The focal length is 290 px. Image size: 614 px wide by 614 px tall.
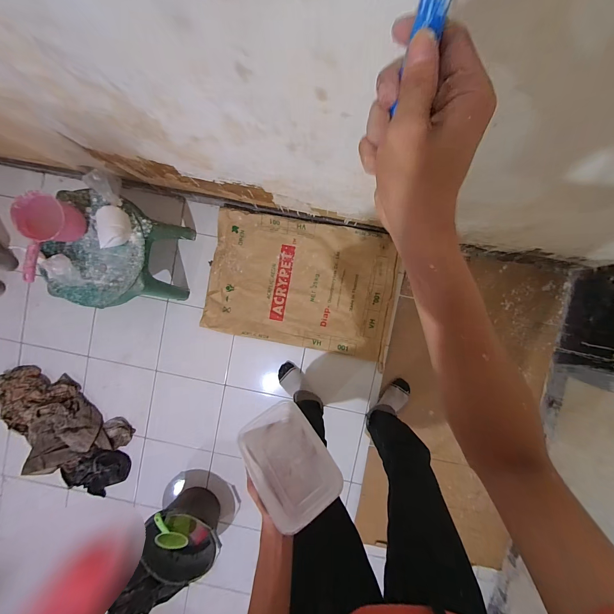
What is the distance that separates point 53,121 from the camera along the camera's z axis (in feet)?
2.378

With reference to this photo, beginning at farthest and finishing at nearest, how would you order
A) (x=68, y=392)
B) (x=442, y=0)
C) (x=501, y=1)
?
(x=68, y=392), (x=501, y=1), (x=442, y=0)

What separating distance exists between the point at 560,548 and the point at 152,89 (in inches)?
30.16

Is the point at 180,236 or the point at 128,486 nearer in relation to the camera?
the point at 180,236

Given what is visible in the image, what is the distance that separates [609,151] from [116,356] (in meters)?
1.585

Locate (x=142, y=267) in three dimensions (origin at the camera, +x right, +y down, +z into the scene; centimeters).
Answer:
(-54.2, -13.0, 95.8)

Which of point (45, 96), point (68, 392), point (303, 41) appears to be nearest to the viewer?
point (303, 41)

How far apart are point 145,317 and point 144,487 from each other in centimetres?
76.8

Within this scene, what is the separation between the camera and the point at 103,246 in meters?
0.938

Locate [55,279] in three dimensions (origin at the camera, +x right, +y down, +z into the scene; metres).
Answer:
(-0.807, -0.088, 0.932)

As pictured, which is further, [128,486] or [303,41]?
[128,486]

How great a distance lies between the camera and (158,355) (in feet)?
4.146

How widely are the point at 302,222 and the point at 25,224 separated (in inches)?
34.22

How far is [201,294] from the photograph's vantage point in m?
1.236

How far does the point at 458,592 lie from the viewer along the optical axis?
1.660 ft

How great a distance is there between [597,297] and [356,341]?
2.831ft

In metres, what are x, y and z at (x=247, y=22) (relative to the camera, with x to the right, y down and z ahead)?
(-0.066, -0.316, 0.322)

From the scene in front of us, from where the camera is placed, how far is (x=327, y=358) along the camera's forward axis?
47.72 inches

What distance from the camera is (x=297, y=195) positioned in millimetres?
925

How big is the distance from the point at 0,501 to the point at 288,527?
1746 millimetres

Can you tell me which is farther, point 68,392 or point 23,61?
point 68,392

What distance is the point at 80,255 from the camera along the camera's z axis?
3.130 ft

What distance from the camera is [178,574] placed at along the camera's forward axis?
1.159 m
